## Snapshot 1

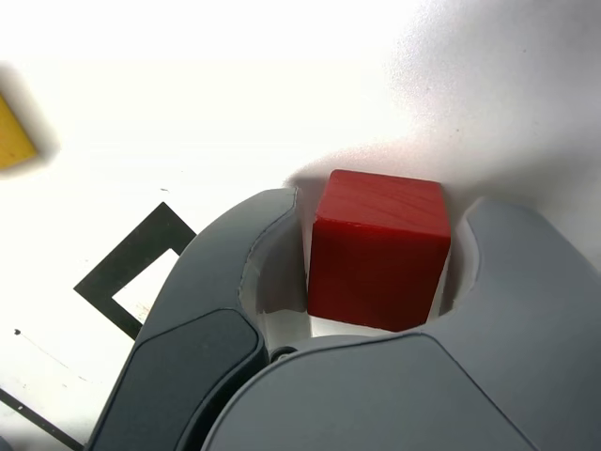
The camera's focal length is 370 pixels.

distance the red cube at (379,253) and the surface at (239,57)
approximately 8.3 cm
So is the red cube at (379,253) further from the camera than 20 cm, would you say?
no
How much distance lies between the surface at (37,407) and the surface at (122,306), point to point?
approximately 17.9 cm
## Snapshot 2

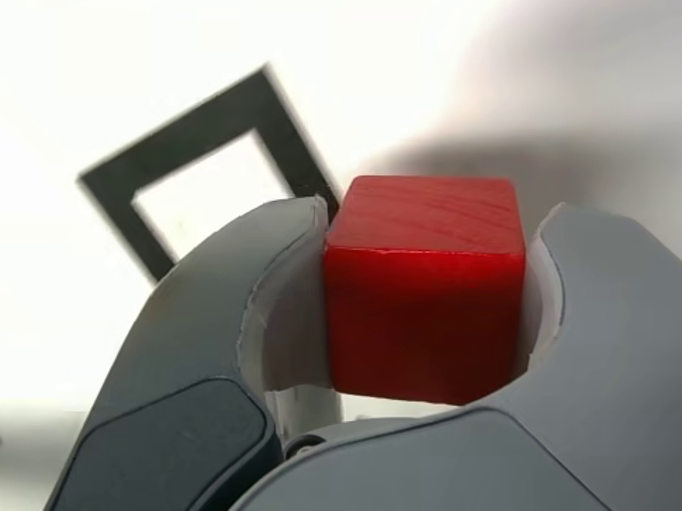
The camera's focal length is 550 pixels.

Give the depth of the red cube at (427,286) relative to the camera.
approximately 11.1 cm
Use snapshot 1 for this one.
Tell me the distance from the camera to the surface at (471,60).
approximately 11.4 cm
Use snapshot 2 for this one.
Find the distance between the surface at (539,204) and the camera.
approximately 20.3 cm
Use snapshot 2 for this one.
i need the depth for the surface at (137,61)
approximately 19.8 cm
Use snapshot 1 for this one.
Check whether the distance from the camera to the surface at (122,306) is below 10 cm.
no
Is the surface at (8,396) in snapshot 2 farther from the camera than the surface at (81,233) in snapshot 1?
yes
